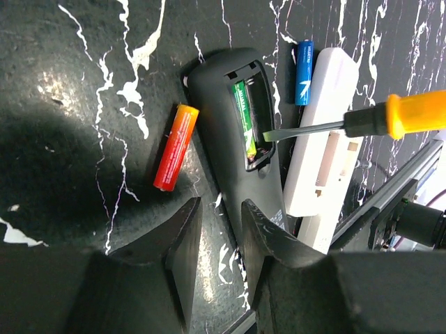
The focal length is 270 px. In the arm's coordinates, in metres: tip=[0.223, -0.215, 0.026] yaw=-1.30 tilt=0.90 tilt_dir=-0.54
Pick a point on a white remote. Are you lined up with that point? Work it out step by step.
White remote: at (328, 153)
Going straight down, the gripper lands at: (199, 194)
Offset right in the picture ≈ 0.119 m
Offset up in the picture ≈ 0.011 m
Picture right, in the arm's axes = (cos(yaw), sin(yaw)) = (cos(-1.30), sin(-1.30)) = (0.267, -0.964)
Picture up, in the arm's axes = (-sin(yaw), cos(yaw)) = (0.964, 0.267)
Move = offset right × picture right + offset up × picture up = 0.119 × (0.267, -0.964) + 0.011 × (0.964, 0.267) = (0.042, -0.112) m
New position = tip + move = (0.223, -0.215) + (0.042, -0.112) = (0.265, -0.327) m
Length of the move = √(0.042² + (-0.112)²) = 0.120 m
Lined up (within 0.02 m)? 0.120 ≥ 0.02, so no
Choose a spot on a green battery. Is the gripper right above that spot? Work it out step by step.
Green battery: at (243, 115)
Going straight down, the gripper lands at: (199, 194)
Offset right in the picture ≈ 0.012 m
Offset up in the picture ≈ 0.048 m
Picture right, in the arm's axes = (cos(yaw), sin(yaw)) = (cos(-1.30), sin(-1.30)) = (0.267, -0.964)
Picture up, in the arm's axes = (-sin(yaw), cos(yaw)) = (0.964, 0.267)
Move = offset right × picture right + offset up × picture up = 0.012 × (0.267, -0.964) + 0.048 × (0.964, 0.267) = (0.049, 0.001) m
New position = tip + move = (0.223, -0.215) + (0.049, 0.001) = (0.272, -0.214) m
Length of the move = √(0.049² + 0.001²) = 0.049 m
Lined up (within 0.02 m)? 0.049 ≥ 0.02, so no
